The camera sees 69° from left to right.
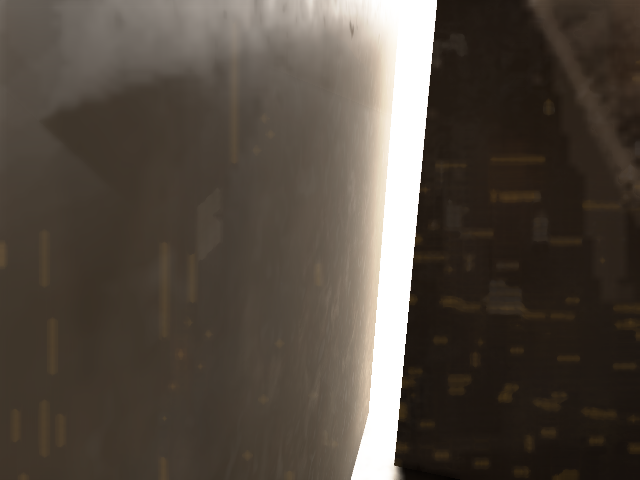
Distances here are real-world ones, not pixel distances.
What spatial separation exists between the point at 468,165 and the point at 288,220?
0.627m

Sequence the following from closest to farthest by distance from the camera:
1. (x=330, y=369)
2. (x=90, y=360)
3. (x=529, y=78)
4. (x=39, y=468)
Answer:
(x=39, y=468) < (x=90, y=360) < (x=330, y=369) < (x=529, y=78)

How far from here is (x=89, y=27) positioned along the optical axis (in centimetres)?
16.7

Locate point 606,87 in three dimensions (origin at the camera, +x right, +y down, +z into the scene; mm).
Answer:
(521, -278, 851)

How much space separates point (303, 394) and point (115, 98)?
0.429m

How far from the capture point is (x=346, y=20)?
564 millimetres

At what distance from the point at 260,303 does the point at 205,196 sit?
0.130 metres

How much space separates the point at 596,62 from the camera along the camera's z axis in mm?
847

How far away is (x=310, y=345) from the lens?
21.59 inches

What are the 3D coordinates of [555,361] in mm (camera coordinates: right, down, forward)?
(490, 253, 974)

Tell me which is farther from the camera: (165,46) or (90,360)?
(165,46)

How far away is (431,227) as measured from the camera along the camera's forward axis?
38.62 inches

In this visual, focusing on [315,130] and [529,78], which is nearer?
[315,130]

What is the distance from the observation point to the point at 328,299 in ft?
2.045

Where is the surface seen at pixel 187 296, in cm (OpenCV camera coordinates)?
(-7.2, 3.1, 25.5)

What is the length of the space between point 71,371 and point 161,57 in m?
0.138

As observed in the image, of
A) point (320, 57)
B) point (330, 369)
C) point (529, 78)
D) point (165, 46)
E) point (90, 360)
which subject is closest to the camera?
point (90, 360)

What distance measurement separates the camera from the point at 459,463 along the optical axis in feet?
3.526

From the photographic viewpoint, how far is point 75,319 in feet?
0.573

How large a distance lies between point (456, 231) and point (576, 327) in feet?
1.012

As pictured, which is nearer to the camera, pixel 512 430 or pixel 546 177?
pixel 546 177

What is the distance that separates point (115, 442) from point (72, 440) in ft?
0.096

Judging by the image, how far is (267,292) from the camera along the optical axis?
15.04 inches
